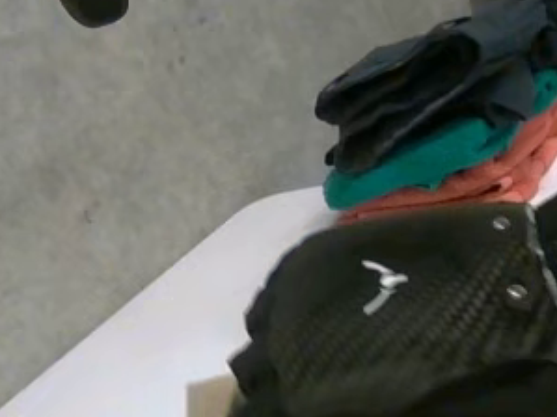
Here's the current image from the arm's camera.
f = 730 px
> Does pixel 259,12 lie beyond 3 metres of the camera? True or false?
false
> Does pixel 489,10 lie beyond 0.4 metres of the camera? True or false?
true
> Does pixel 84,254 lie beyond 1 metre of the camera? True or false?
false
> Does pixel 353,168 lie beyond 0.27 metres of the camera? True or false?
true
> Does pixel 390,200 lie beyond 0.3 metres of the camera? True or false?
true
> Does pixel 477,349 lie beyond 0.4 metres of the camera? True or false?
false
